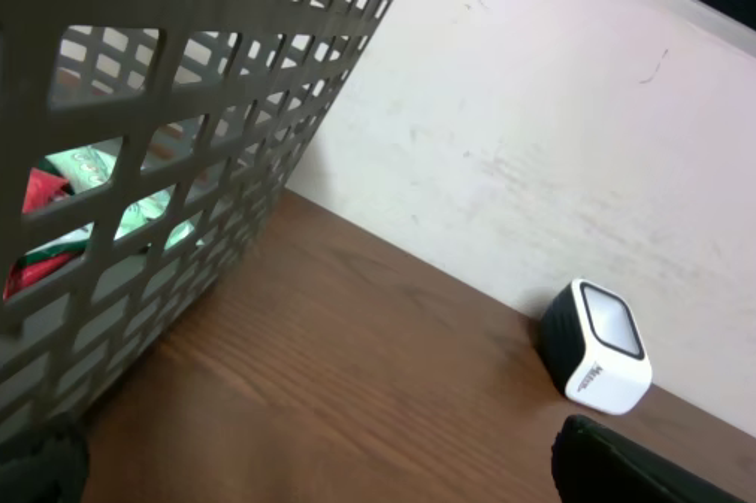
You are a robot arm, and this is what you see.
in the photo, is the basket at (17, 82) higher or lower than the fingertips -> Higher
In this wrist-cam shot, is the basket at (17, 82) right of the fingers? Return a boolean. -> False
